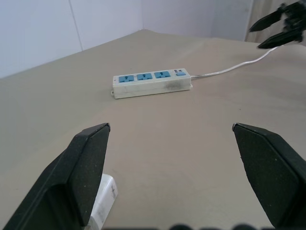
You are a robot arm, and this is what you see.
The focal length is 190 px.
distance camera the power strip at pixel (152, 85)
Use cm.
It's 39.3 cm away.
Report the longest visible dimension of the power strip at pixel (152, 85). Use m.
0.166 m.
